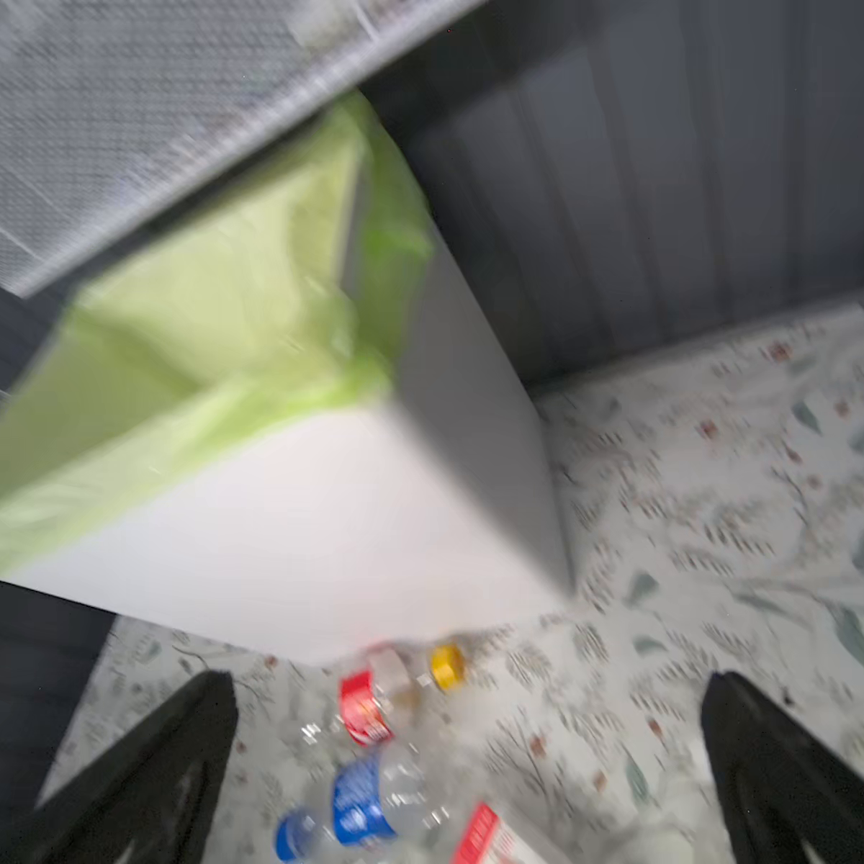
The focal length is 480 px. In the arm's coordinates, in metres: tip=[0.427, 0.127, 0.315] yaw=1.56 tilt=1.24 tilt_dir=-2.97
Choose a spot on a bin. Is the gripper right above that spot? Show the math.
Bin: at (291, 517)
Where the gripper would land: (690, 820)
Offset right in the picture ≈ -0.128 m
Offset up in the picture ≈ 0.106 m
Picture right, in the arm's axes = (cos(yaw), sin(yaw)) = (cos(1.56), sin(1.56)) = (0.011, 1.000)
Picture up, in the arm's axes = (-sin(yaw), cos(yaw)) = (-1.000, 0.011)
Move = offset right × picture right + offset up × picture up = -0.128 × (0.011, 1.000) + 0.106 × (-1.000, 0.011) = (-0.107, -0.127) m
New position = tip + move = (0.427, 0.127) + (-0.107, -0.127) = (0.320, 0.000) m
Length of the move = √((-0.107)² + (-0.127)²) = 0.166 m
Lined up (within 0.02 m)? 0.166 ≥ 0.02, so no
